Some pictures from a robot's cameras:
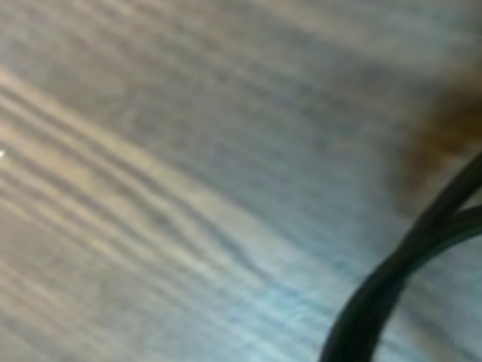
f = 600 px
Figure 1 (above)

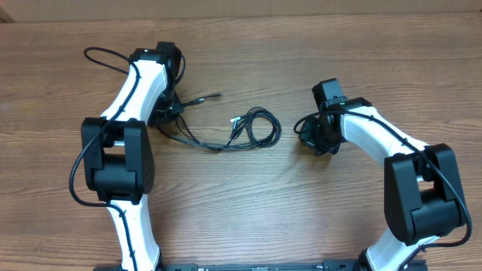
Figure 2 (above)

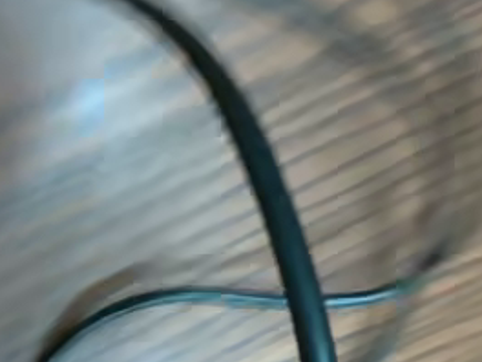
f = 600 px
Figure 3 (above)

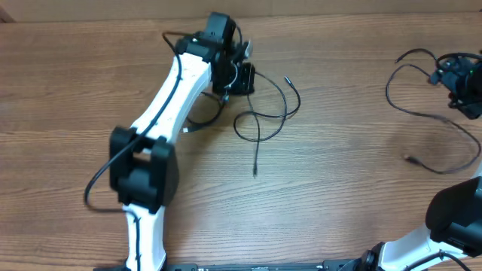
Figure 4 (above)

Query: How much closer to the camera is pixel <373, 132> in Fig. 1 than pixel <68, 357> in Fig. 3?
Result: 8.4cm
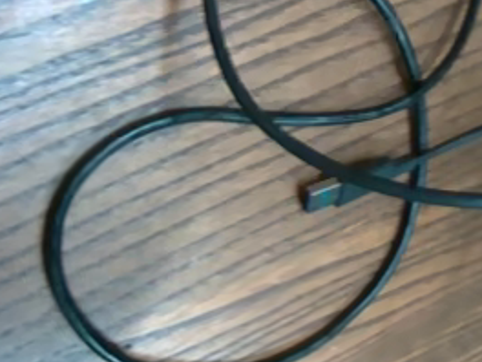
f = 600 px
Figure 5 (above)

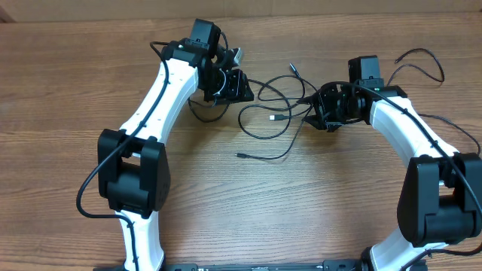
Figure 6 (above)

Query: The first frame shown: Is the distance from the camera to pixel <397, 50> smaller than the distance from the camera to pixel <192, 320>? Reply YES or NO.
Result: YES
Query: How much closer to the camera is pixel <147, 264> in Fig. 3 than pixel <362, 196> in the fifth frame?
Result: 3.1cm
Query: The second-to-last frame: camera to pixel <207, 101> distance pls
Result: 20.2cm
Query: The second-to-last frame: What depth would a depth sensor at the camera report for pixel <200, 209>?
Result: 20.6cm
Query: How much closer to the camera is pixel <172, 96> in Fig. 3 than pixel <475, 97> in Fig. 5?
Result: 5.3cm
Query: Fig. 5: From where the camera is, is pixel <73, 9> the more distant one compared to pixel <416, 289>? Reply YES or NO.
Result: NO
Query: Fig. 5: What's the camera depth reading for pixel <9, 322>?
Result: 18.6cm
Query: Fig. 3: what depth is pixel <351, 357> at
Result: 23.6cm
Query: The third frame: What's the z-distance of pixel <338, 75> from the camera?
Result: 22.1cm
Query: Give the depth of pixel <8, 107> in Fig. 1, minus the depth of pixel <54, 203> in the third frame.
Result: -3.7cm
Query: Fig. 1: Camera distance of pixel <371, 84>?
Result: 11.3cm
